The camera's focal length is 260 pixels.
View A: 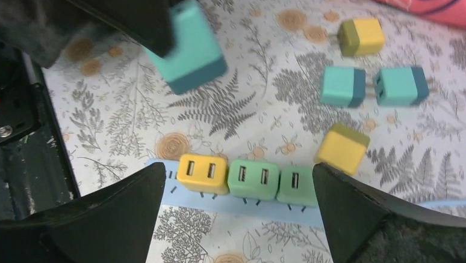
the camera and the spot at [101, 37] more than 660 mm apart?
no

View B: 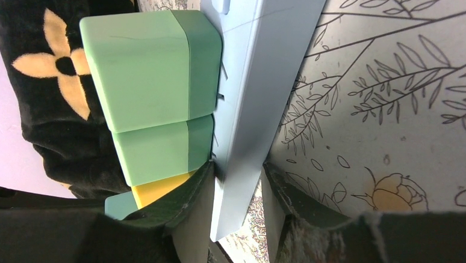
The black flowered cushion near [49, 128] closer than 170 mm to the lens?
no

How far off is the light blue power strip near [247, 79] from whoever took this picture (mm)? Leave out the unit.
93

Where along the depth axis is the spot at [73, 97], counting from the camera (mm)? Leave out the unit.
363

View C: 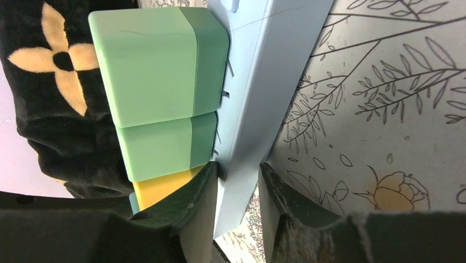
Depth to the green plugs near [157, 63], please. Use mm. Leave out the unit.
90

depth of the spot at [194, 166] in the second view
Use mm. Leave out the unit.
145

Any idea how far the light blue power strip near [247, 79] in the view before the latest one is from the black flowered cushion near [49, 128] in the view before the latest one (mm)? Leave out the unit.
393

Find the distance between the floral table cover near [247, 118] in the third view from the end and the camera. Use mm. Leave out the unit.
309

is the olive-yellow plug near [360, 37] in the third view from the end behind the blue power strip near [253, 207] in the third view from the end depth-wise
yes

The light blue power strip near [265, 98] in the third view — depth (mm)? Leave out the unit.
105

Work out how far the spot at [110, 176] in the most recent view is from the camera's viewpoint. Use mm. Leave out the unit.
334

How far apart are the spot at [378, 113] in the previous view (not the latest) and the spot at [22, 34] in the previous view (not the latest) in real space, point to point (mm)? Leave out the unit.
454

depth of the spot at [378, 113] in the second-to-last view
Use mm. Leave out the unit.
77

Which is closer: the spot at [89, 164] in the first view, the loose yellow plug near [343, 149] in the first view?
loose yellow plug near [343, 149] in the first view

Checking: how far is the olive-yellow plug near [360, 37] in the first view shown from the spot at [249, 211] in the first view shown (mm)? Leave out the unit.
241

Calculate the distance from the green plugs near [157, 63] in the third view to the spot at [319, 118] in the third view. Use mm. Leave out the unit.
65

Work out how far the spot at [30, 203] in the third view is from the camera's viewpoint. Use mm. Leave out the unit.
169

